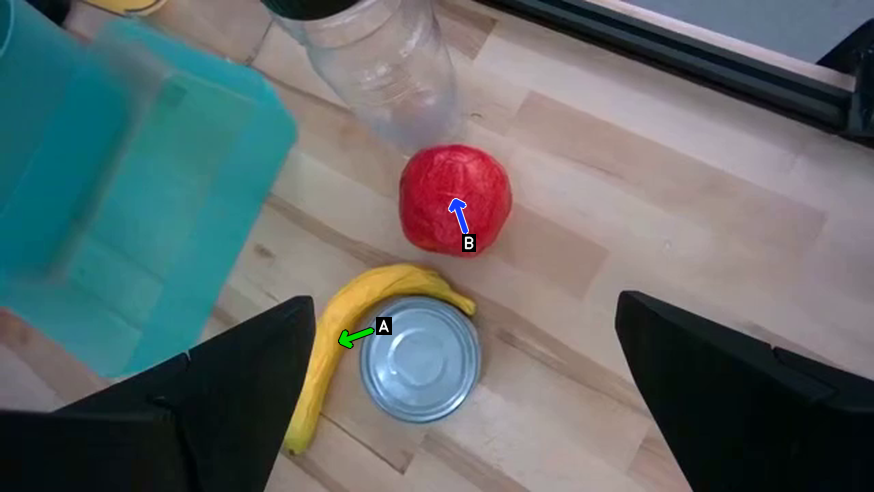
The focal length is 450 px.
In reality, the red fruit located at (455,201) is 7.5 centimetres wide.
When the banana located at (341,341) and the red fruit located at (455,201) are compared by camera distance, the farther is the banana.
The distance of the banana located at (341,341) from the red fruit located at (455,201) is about 14.1 centimetres.
